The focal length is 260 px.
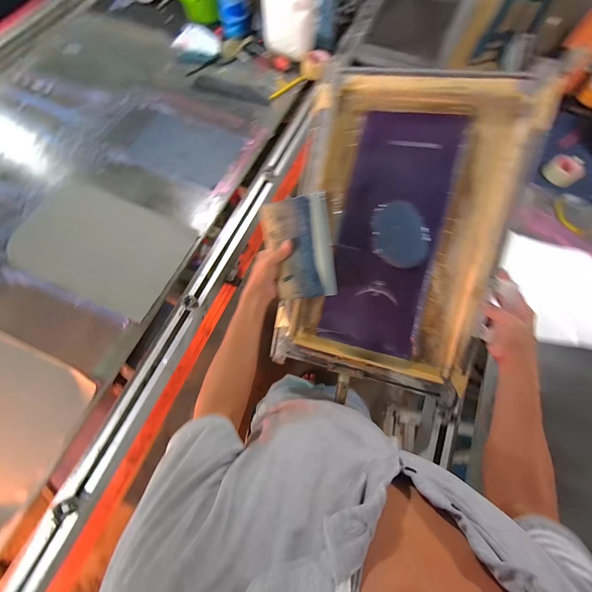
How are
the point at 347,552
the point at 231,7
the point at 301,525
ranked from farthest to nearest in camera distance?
the point at 231,7, the point at 301,525, the point at 347,552

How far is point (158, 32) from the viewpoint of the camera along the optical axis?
1.081 m

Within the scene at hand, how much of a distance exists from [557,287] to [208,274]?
1041 millimetres

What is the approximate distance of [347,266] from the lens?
587 mm

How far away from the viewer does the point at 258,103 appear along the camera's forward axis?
1001 mm

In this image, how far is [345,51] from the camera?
1.141 metres

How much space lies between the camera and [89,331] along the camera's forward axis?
791 millimetres

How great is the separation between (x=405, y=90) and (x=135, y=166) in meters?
0.866

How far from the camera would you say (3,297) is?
87.6 cm

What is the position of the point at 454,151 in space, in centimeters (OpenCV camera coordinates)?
(31.7, -29.0, 51.6)

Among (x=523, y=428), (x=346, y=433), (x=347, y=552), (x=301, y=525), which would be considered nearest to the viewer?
(x=347, y=552)

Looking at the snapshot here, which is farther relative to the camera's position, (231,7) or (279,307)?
(231,7)

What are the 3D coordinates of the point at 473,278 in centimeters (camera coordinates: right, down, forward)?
(35.7, -3.5, 51.7)

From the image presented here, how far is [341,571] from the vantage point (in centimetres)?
15.4

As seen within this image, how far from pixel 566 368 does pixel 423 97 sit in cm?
80.7

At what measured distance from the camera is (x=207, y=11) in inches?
40.73

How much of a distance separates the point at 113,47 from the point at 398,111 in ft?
4.062

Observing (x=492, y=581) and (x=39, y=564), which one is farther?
(x=39, y=564)

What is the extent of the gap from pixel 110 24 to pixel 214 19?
42.0 centimetres

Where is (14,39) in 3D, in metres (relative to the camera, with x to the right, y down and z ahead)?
(-1.086, -0.988, 0.990)

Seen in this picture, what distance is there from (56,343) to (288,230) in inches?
28.24

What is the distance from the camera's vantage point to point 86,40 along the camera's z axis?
1.018 m

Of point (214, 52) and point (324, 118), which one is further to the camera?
point (214, 52)
